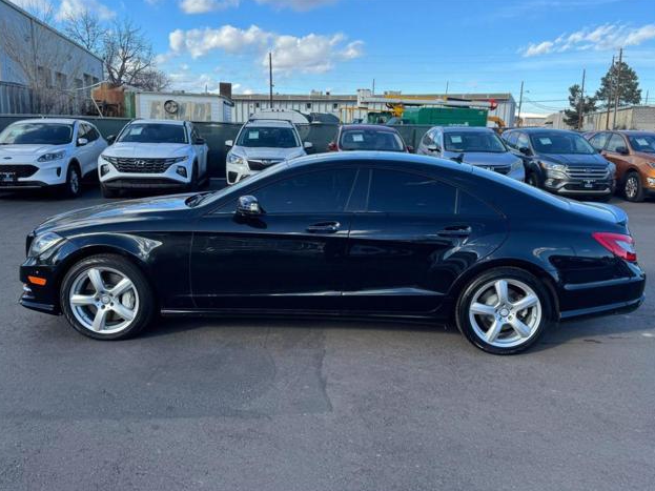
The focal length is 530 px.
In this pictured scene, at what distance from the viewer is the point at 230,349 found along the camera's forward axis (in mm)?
4155

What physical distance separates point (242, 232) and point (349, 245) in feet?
2.77

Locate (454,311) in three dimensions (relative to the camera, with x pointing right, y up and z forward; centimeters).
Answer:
(102, -53, 422)

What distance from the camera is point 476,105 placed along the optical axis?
25.4 m

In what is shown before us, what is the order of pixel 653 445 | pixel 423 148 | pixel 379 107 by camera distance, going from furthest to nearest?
pixel 379 107
pixel 423 148
pixel 653 445

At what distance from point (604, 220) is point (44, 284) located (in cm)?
456

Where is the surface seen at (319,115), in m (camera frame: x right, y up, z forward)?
(-0.49, 7.64, 30.98)

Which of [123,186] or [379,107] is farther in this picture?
[379,107]

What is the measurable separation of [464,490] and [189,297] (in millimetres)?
2524

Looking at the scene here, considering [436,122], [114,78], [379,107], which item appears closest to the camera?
[436,122]

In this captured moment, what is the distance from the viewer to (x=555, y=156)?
40.6 feet

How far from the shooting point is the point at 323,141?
1724 cm

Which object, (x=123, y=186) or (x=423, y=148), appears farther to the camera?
(x=423, y=148)

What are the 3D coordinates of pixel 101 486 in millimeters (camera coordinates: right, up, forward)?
(-1111, -1184, 2589)

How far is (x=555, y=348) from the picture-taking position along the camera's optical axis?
14.4ft

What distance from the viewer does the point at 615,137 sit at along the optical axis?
47.2ft

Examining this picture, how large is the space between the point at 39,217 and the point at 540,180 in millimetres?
10539

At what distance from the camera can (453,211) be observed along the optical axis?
4176 mm

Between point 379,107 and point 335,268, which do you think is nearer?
point 335,268

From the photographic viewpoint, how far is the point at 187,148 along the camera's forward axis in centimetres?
1140

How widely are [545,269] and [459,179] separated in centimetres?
96

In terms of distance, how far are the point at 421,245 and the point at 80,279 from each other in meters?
2.71

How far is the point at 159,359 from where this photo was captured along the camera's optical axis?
3.98 m
